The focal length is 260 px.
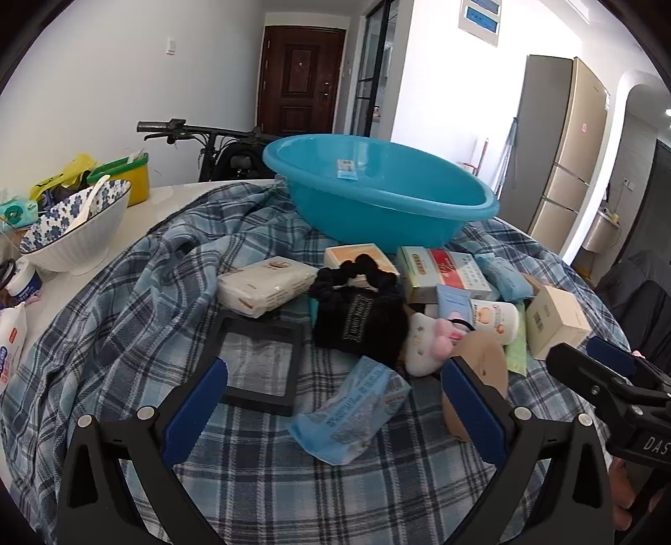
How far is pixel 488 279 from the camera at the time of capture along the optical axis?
27.1 centimetres

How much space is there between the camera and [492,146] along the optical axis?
4.558 feet

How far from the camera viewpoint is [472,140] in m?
1.37

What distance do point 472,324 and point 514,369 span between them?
0.07m

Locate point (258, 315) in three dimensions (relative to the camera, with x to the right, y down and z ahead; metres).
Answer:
(-0.055, 0.024, 0.180)

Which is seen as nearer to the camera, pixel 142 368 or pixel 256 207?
pixel 142 368

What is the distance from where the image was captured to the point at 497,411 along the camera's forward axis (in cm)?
6.5

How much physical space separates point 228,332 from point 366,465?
14.3 centimetres

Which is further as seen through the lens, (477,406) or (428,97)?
(428,97)

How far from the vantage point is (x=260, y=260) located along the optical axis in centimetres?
23.8

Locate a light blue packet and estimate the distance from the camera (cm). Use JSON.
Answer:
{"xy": [352, 415], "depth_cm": 13.0}

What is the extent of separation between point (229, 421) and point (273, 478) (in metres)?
0.05

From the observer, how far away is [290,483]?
0.382 ft

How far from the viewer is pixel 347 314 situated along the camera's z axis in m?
0.17

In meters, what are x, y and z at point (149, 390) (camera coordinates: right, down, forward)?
(-0.127, 0.073, 0.131)

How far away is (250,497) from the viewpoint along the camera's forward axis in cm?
10.4

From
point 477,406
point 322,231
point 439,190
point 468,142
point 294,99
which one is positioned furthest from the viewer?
point 294,99

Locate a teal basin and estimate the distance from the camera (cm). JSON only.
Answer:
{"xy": [378, 201], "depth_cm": 21.3}

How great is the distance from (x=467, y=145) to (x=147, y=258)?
1837 millimetres
